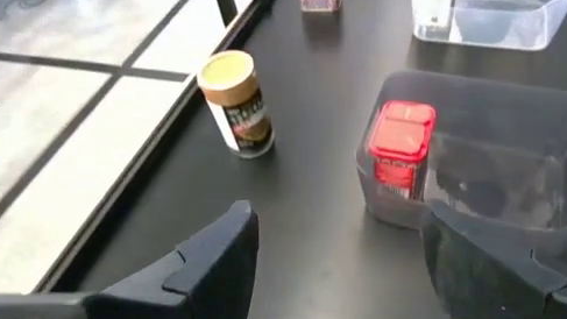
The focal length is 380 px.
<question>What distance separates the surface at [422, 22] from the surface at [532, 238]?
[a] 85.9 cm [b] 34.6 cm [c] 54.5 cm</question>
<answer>b</answer>
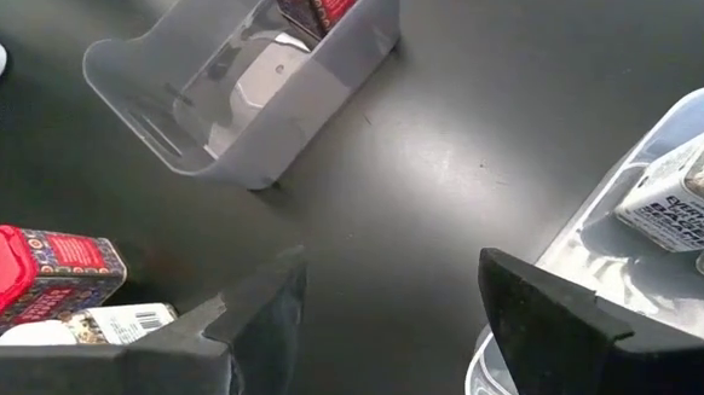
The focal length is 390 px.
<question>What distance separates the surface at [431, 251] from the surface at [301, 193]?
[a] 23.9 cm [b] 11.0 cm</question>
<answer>b</answer>
